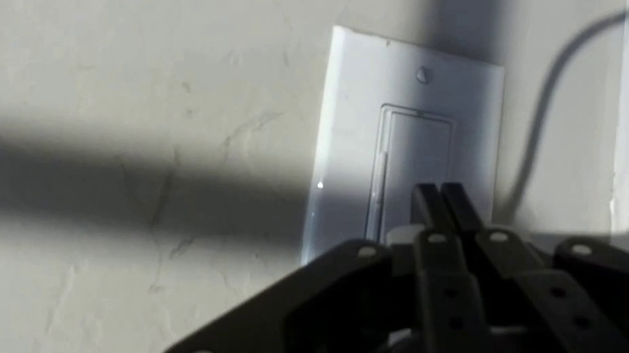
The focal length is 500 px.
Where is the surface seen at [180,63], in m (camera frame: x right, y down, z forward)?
(-0.048, -0.041, 0.186)

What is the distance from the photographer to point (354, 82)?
0.655 feet

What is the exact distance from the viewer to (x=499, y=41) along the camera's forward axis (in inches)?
8.58

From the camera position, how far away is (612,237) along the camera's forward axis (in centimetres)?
22.9

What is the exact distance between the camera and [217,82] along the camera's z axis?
18.9 centimetres

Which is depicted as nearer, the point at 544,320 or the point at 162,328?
the point at 544,320

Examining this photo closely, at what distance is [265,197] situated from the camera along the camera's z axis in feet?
0.626

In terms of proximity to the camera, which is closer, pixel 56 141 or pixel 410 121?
pixel 56 141

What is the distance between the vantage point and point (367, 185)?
19.9 centimetres

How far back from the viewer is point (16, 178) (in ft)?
0.567

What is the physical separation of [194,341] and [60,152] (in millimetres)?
111

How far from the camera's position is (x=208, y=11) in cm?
18.9

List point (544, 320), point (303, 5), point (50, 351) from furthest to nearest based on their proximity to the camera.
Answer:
point (303, 5)
point (50, 351)
point (544, 320)

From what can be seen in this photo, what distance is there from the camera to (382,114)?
202 mm

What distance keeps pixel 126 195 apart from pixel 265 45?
0.246ft

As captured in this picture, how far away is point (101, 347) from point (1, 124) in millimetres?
81

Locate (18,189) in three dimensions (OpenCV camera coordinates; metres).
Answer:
(-0.097, 0.004, 0.173)

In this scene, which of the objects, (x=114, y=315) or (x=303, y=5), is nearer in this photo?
(x=114, y=315)

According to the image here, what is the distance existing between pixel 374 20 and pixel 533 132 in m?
0.089

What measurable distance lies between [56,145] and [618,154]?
0.240 m

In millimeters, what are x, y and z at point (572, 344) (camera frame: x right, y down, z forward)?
(43, 28, 81)

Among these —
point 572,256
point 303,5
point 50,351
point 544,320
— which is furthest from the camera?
point 303,5

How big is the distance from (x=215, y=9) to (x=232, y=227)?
8.2 centimetres
